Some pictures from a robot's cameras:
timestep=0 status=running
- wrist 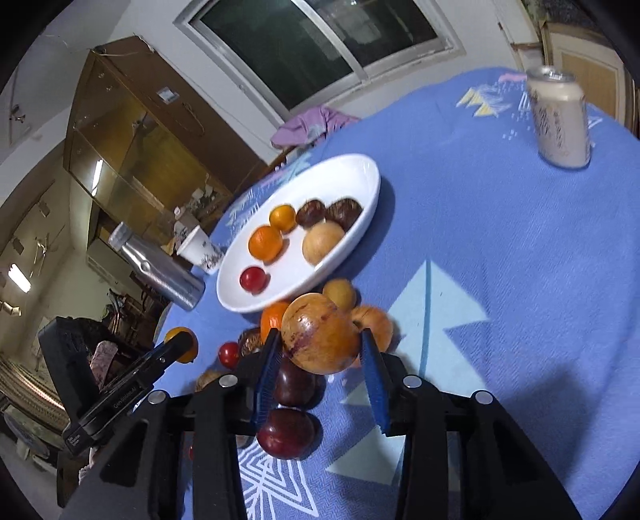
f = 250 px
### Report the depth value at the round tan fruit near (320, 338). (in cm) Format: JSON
{"answer_cm": 11.4}

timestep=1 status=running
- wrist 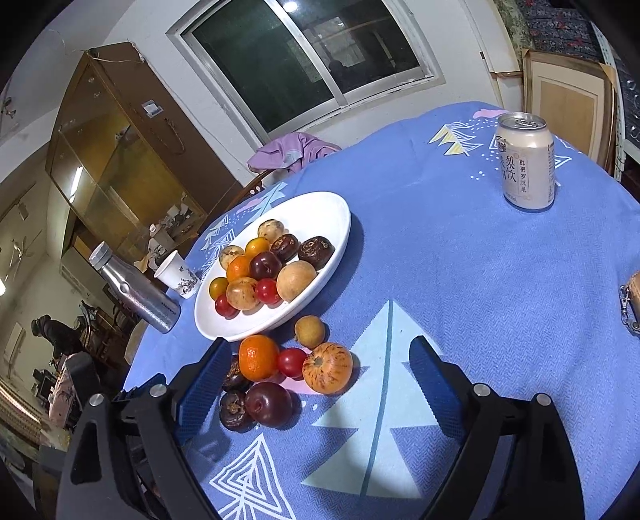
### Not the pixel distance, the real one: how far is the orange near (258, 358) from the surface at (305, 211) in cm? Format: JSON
{"answer_cm": 24.1}

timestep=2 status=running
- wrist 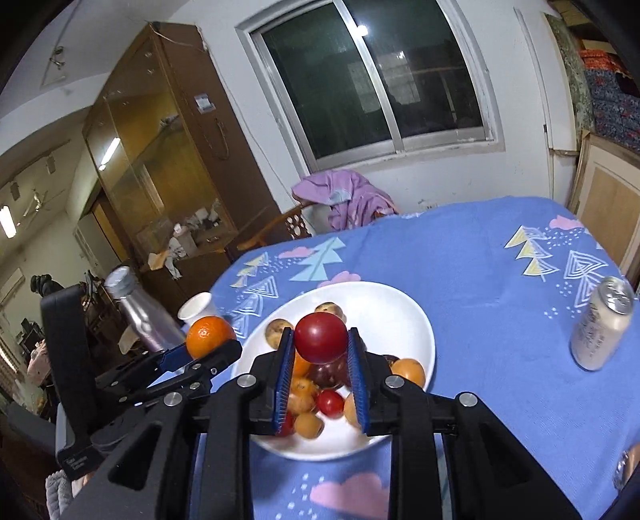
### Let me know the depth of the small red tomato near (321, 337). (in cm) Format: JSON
{"answer_cm": 11.0}

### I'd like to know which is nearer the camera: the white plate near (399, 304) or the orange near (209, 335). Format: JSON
{"answer": "orange"}

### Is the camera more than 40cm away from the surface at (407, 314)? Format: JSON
{"answer": false}

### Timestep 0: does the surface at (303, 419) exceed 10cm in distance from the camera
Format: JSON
{"answer": true}

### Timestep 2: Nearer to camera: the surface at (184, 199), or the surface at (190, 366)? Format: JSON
{"answer": "surface at (190, 366)"}

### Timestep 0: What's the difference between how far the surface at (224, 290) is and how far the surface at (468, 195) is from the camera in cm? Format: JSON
{"answer_cm": 11.3}

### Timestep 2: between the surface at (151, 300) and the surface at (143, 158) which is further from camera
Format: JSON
{"answer": "surface at (143, 158)"}

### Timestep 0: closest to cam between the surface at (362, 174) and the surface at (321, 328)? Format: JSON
{"answer": "surface at (321, 328)"}

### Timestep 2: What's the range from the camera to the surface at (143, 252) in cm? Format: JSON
{"answer_cm": 161.3}

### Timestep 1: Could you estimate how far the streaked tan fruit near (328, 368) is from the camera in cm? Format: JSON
{"answer_cm": 16.7}

